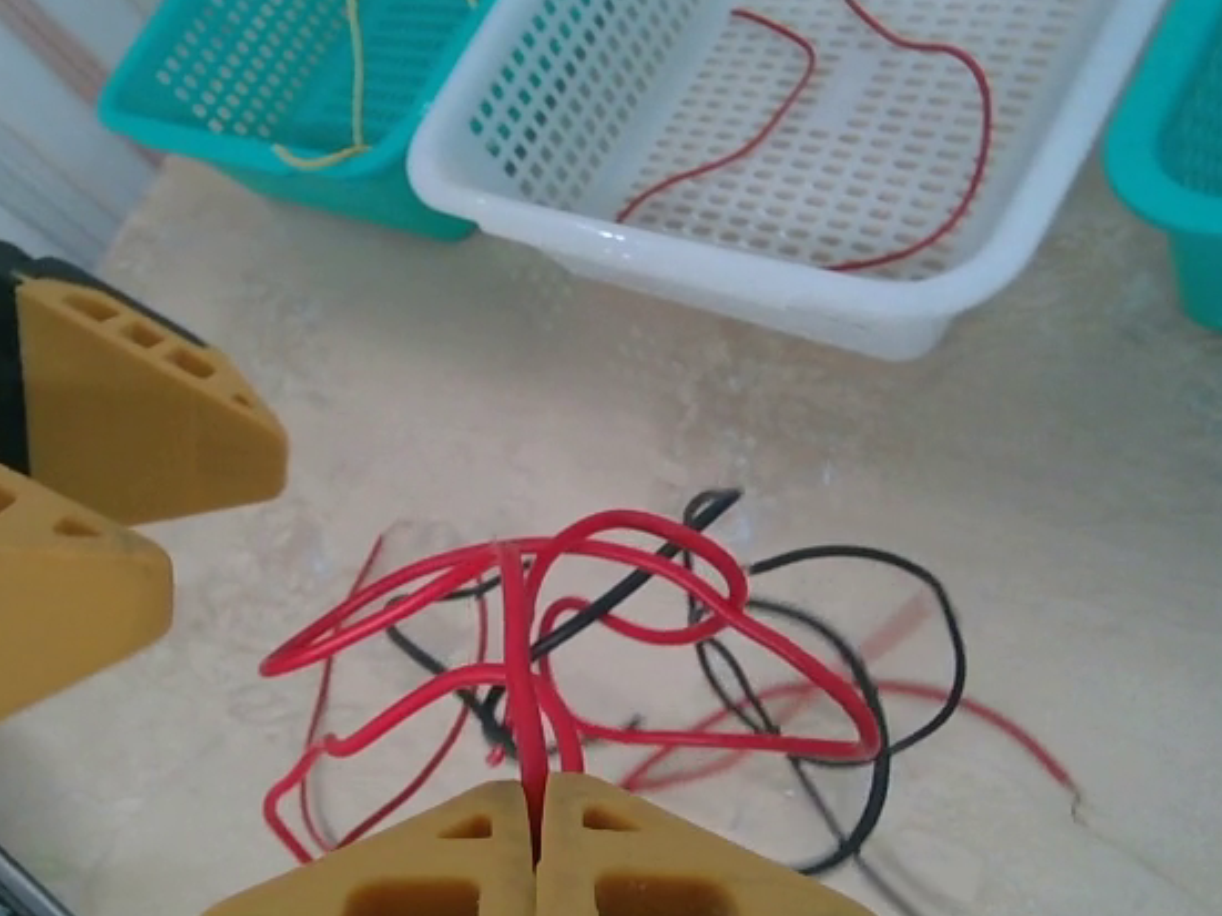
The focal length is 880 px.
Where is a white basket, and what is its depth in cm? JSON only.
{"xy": [593, 89], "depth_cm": 45.1}
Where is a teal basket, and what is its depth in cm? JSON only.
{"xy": [238, 69], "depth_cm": 57.9}
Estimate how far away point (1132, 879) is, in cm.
28.2
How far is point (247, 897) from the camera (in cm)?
6.8
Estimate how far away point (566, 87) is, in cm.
43.8
